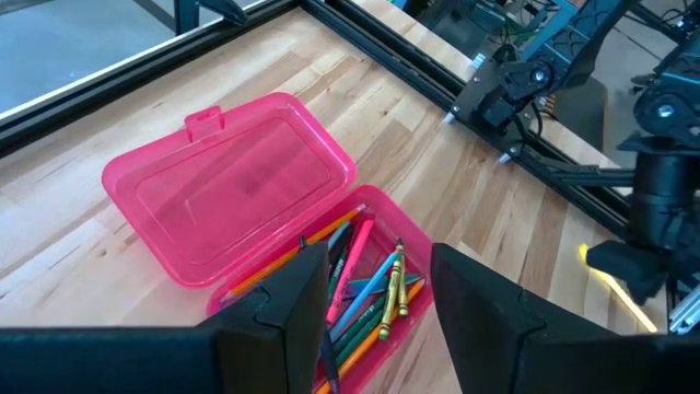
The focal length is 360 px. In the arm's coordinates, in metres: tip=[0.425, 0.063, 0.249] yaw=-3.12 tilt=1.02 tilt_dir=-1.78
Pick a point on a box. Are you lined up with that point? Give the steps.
Box: at (234, 186)
Going straight down, the gripper lands at: (267, 385)
Error right in the picture ≈ -0.063 m
Error up in the picture ≈ 0.186 m
Picture right, in the arm's axes = (cos(yaw), sin(yaw)) = (cos(-3.12), sin(-3.12)) = (-1.000, -0.022)
Picture up, in the arm's axes = (-sin(yaw), cos(yaw)) = (0.022, -1.000)
Move = error right * picture right + error up * picture up = -0.063 * (-1.000, -0.022) + 0.186 * (0.022, -1.000) = (0.067, -0.185) m
New position = tip + move = (0.425, 0.063) + (0.067, -0.185) = (0.492, -0.122) m
Length of the move = sqrt(0.067^2 + (-0.185)^2) = 0.197 m
Lined up (within 0.02 m)? 0.197 >= 0.02, so no
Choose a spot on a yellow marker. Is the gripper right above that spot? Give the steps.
Yellow marker: at (399, 244)
Going straight down, the gripper lands at: (267, 385)
Error right in the picture ≈ 0.123 m
Error up in the picture ≈ 0.143 m
Picture right, in the arm's axes = (cos(yaw), sin(yaw)) = (cos(-3.12), sin(-3.12)) = (-1.000, -0.022)
Picture up, in the arm's axes = (-sin(yaw), cos(yaw)) = (0.022, -1.000)
Move = error right * picture right + error up * picture up = 0.123 * (-1.000, -0.022) + 0.143 * (0.022, -1.000) = (-0.120, -0.146) m
New position = tip + move = (0.425, 0.063) + (-0.120, -0.146) = (0.305, -0.083) m
Length of the move = sqrt((-0.120)^2 + (-0.146)^2) = 0.189 m
Lined up (within 0.02 m)? 0.189 >= 0.02, so no
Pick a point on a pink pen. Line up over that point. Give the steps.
Pink pen: at (363, 234)
Going straight down, the gripper lands at: (267, 385)
Error right in the picture ≈ 0.081 m
Error up in the picture ≈ 0.149 m
Picture right, in the arm's axes = (cos(yaw), sin(yaw)) = (cos(-3.12), sin(-3.12)) = (-1.000, -0.022)
Picture up, in the arm's axes = (-sin(yaw), cos(yaw)) = (0.022, -1.000)
Move = error right * picture right + error up * picture up = 0.081 * (-1.000, -0.022) + 0.149 * (0.022, -1.000) = (-0.078, -0.151) m
New position = tip + move = (0.425, 0.063) + (-0.078, -0.151) = (0.347, -0.088) m
Length of the move = sqrt((-0.078)^2 + (-0.151)^2) = 0.170 m
Lined up to begin with (within 0.02 m)? 0.170 >= 0.02, so no
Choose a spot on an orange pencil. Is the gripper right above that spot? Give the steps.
Orange pencil: at (373, 337)
Going straight down, the gripper lands at: (267, 385)
Error right in the picture ≈ 0.091 m
Error up in the picture ≈ 0.042 m
Picture right, in the arm's axes = (cos(yaw), sin(yaw)) = (cos(-3.12), sin(-3.12)) = (-1.000, -0.022)
Picture up, in the arm's axes = (-sin(yaw), cos(yaw)) = (0.022, -1.000)
Move = error right * picture right + error up * picture up = 0.091 * (-1.000, -0.022) + 0.042 * (0.022, -1.000) = (-0.090, -0.044) m
New position = tip + move = (0.425, 0.063) + (-0.090, -0.044) = (0.335, 0.019) m
Length of the move = sqrt((-0.090)^2 + (-0.044)^2) = 0.100 m
Lined up (within 0.02 m)? 0.100 >= 0.02, so no
